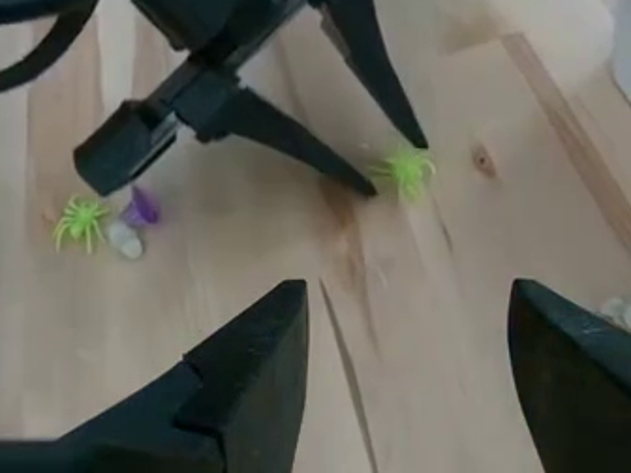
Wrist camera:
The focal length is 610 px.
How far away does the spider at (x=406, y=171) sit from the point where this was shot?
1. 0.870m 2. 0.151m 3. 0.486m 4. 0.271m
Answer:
4. 0.271m
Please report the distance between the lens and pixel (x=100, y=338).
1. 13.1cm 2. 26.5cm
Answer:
2. 26.5cm
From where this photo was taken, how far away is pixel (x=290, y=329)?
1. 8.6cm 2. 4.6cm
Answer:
1. 8.6cm
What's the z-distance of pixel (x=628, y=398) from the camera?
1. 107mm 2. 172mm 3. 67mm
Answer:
3. 67mm
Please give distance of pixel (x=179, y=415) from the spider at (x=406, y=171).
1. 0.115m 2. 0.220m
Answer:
2. 0.220m
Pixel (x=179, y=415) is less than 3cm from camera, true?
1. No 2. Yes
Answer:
1. No
